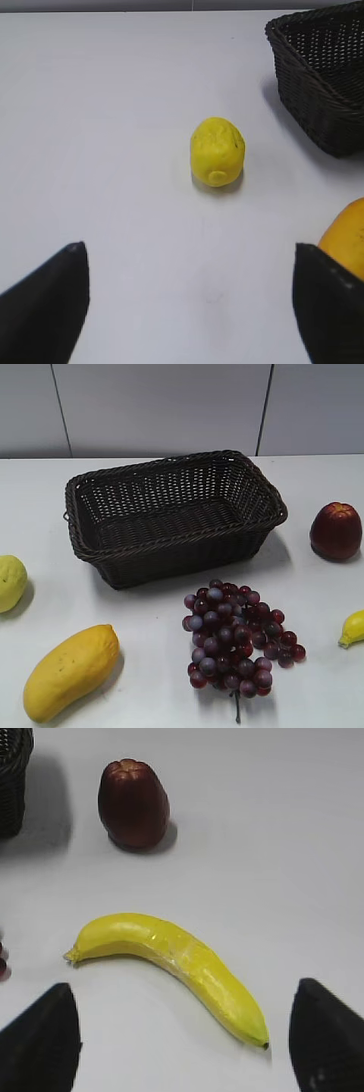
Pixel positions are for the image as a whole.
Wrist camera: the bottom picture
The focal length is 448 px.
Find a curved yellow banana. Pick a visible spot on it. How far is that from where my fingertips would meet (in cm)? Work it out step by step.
Where the fingertips would meet: pixel (187, 1019), depth ≈ 12.1 cm
Curved yellow banana: pixel (172, 970), depth ≈ 35.6 cm
Ahead = object depth - fingertip depth = 35.6 - 12.1 = 23.5 cm
Right of the fingertips ≈ -1.5 cm
Down from the fingertips ≈ 1.0 cm
Total distance = sqrt(ahead^2 + right^2 + down^2) = sqrt(23.5^2 + (-1.5)^2 + 1.0^2) = 23.6 cm
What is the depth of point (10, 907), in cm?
42.5
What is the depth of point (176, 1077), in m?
0.327
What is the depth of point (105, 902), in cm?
42.7
